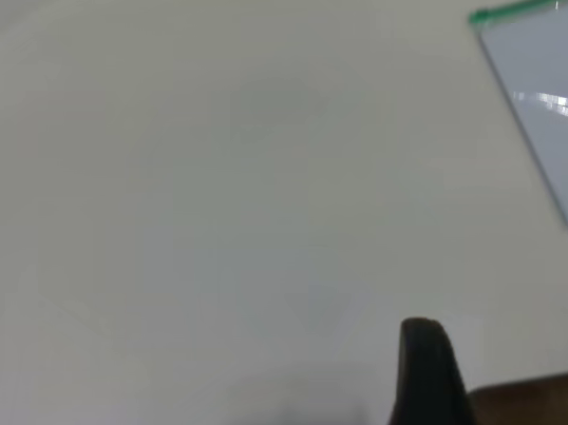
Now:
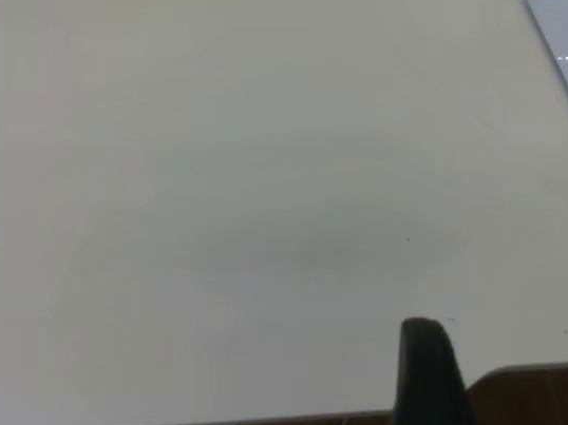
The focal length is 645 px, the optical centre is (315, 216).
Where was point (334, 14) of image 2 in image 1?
[302, 62]
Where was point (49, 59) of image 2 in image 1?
[42, 134]
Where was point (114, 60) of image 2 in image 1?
[104, 130]
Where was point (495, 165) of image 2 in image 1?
[460, 205]
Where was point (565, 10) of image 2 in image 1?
[516, 42]
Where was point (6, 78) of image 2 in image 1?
[6, 158]
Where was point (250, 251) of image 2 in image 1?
[255, 308]
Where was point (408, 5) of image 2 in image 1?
[370, 47]
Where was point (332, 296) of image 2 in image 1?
[329, 343]
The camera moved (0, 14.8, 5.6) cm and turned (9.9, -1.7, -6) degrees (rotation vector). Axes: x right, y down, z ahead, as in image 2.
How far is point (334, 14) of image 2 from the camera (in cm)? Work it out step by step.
Match in image 1: (302, 62)
Lens distortion: small
With the camera's turn undone = (302, 62) rotated by (-9.9, 1.7, 6) degrees = (331, 177)
Shift in y = 177 − 14 = 163 px
Pixels from centre = 177 − 216 = -39 px
Depth = (focal length × move down − pixels from centre × move ahead) ÷ shift = (645 × 14.8 − (-39) × 5.6) ÷ 163 = (9546 − (-218.4)) ÷ 163 = 9764.4 ÷ 163 = 59.9 cm
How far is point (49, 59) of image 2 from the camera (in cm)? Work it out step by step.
Match in image 1: (42, 134)
Lens distortion: small
With the camera's turn undone = (42, 134) rotated by (-9.9, 1.7, 6) degrees = (71, 220)
Shift in y = 220 − 59 = 161 px
Pixels from centre = 220 − 216 = 4 px
Depth = (focal length × move down − pixels from centre × move ahead) ÷ shift = (645 × 14.8 − 4 × 5.6) ÷ 161 = (9546 − 22.4) ÷ 161 = 9523.6 ÷ 161 = 59.2 cm
